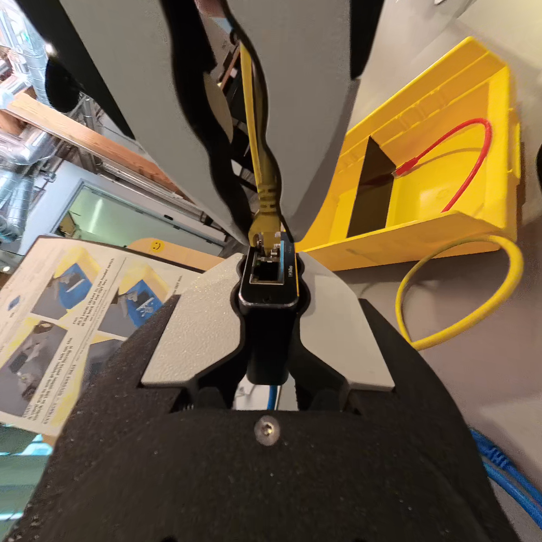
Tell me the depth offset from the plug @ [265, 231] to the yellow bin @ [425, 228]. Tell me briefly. Approximately 12.1 cm.
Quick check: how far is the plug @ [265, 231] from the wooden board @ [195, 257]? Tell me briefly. roughly 37.1 cm
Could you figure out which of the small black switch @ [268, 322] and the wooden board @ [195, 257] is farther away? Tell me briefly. The wooden board is the more distant one.
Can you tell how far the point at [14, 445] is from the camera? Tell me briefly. About 476.6 cm from the camera.
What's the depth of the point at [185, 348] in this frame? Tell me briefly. Roughly 7.1 cm from the viewpoint.
